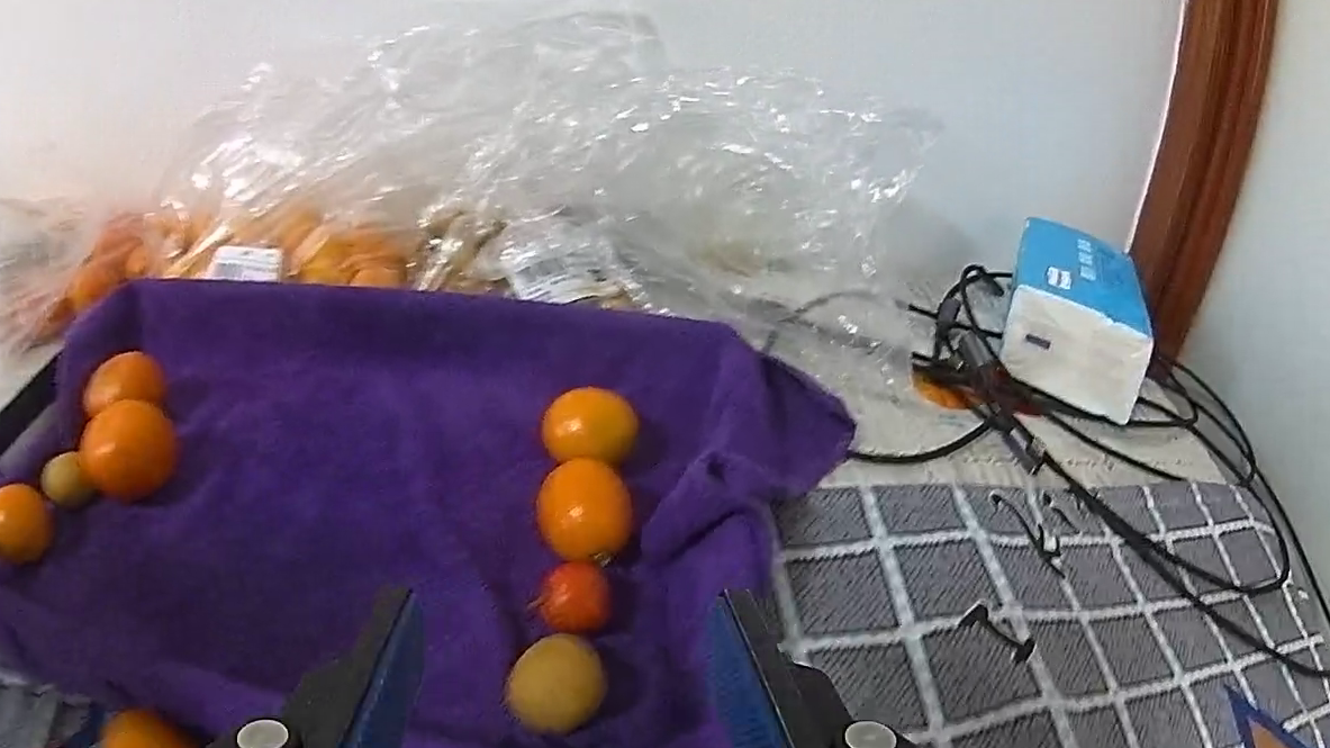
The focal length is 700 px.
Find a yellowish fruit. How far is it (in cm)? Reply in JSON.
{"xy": [555, 682], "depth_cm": 17.8}
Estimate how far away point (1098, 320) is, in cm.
27.7
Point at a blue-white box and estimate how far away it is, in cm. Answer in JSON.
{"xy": [1078, 333], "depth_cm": 28.8}
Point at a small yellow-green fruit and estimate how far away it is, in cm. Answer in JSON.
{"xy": [66, 479], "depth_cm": 23.6}
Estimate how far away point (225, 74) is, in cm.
38.4
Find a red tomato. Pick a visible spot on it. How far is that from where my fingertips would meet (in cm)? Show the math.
Where the fingertips would meet: at (571, 619), depth ~ 12.9 cm
Red tomato: at (578, 597), depth ~ 20.3 cm
Ahead = object depth - fingertip depth = 20.3 - 12.9 = 7.4 cm
Right of the fingertips ~ 0.3 cm
Down from the fingertips ~ 1.4 cm
Distance = sqrt(ahead**2 + right**2 + down**2) = sqrt(7.4**2 + 0.3**2 + 1.4**2) = 7.5 cm
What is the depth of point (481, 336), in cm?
30.7
